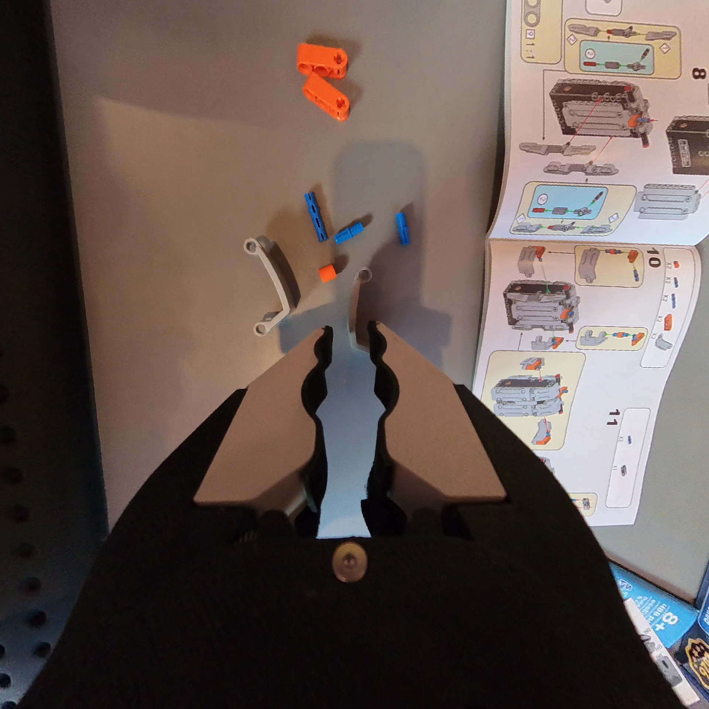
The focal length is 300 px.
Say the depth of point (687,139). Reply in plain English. Roughly 0.147 m.
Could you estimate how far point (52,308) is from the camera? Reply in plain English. The depth is 0.144 m.
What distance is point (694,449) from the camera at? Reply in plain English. Roughly 0.200 m from the viewpoint.
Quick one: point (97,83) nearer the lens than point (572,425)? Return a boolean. true
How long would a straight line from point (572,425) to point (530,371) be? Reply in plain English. I get 0.051 m.
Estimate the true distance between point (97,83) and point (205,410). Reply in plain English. Around 0.166 m, point to point.
